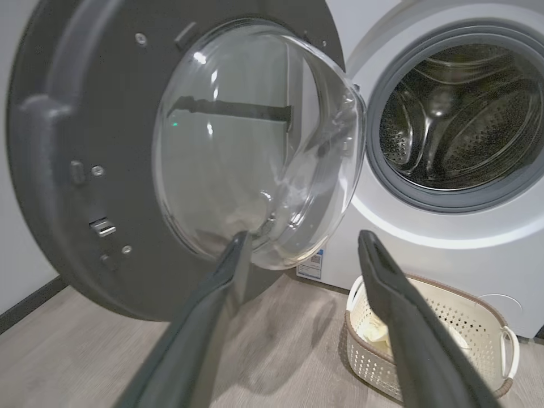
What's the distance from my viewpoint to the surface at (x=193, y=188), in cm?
Its depth is about 28.3 centimeters.
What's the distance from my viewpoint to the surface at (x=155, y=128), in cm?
Its depth is about 24.0 centimeters.
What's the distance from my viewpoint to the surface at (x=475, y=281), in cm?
Its depth is about 57.2 centimeters.
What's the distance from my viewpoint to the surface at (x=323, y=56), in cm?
Its depth is about 31.7 centimeters.
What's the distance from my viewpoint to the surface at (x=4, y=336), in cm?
Its depth is about 79.7 centimeters.
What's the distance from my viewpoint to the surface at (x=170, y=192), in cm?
Its depth is about 27.0 centimeters.
